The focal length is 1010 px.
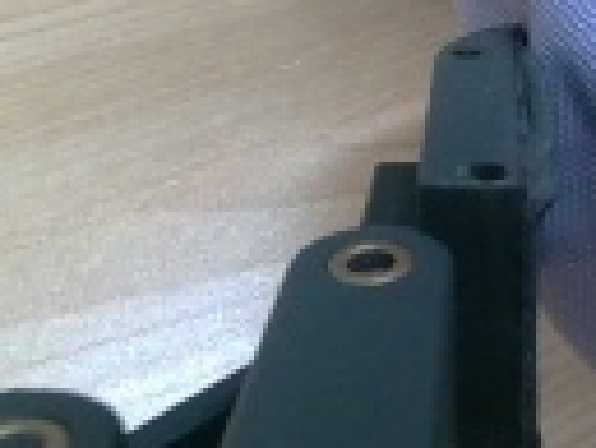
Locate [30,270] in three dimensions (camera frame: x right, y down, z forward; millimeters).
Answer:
(-41, 7, 178)

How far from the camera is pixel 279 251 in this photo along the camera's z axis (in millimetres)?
182

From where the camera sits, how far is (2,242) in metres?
0.180

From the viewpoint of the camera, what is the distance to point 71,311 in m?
0.176

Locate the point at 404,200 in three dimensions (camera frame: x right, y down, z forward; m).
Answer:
(0.009, -0.002, 0.088)

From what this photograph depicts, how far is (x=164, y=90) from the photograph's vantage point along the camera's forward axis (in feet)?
0.638

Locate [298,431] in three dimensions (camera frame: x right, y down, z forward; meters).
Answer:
(0.000, 0.012, 0.060)

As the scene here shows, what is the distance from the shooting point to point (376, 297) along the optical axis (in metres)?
0.070

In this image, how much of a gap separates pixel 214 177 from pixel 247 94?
0.061ft

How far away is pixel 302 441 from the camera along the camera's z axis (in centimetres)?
5.9

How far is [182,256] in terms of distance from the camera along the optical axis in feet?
0.593

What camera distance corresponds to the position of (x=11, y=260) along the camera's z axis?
0.178m

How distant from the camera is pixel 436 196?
0.076 metres

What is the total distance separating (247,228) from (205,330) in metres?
0.019
